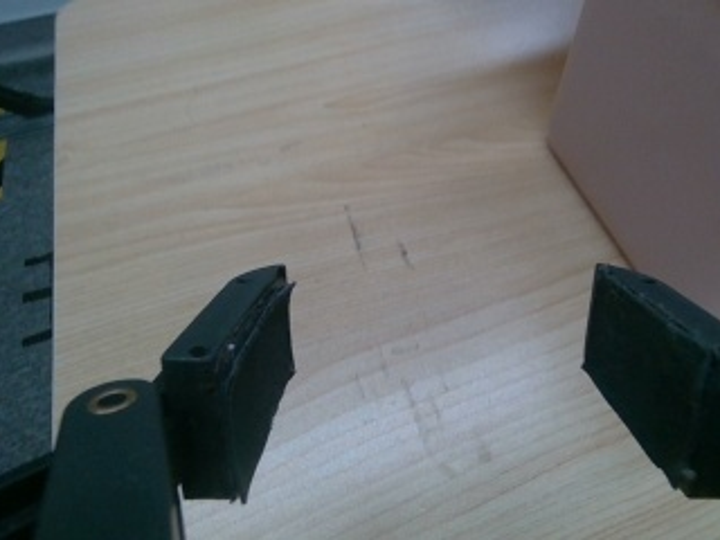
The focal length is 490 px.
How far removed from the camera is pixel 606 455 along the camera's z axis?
191 millimetres

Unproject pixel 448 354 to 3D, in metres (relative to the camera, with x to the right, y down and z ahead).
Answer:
(0.040, 0.038, 0.218)

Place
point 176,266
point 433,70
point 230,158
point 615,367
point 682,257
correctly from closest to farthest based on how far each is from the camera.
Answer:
1. point 615,367
2. point 682,257
3. point 176,266
4. point 230,158
5. point 433,70

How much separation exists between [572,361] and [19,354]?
997mm

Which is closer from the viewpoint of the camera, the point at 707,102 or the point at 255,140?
the point at 707,102

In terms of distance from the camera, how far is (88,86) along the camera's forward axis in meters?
0.33

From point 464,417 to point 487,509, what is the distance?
0.118 ft

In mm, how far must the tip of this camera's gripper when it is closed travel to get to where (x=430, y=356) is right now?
111

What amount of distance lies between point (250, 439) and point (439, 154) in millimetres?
229

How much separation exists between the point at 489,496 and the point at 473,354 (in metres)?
0.06

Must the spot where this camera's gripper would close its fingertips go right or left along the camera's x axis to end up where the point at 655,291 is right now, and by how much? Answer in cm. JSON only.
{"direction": "right", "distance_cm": 3.6}

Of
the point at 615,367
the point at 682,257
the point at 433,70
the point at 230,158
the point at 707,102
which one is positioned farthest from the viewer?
the point at 433,70

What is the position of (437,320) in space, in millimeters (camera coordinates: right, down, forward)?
(37, 24, 227)

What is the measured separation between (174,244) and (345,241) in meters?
0.09

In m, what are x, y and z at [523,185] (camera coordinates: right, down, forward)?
(0.090, -0.046, 0.264)

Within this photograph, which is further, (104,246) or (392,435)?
(104,246)

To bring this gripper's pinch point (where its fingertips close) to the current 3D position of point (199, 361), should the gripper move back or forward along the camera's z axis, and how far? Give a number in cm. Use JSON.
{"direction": "back", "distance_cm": 4.3}

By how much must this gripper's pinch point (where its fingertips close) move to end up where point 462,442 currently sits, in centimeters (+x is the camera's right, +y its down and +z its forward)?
(2.6, 6.3, 8.6)

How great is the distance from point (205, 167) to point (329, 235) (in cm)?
8.8

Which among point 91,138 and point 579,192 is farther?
point 91,138

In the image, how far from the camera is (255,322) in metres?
0.08

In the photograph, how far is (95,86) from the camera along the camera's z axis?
32.9 cm

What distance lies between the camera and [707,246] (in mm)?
187

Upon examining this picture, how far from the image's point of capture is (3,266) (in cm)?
100.5

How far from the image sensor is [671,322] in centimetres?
7.5

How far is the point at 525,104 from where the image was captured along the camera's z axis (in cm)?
29.6

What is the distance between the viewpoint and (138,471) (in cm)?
5.6
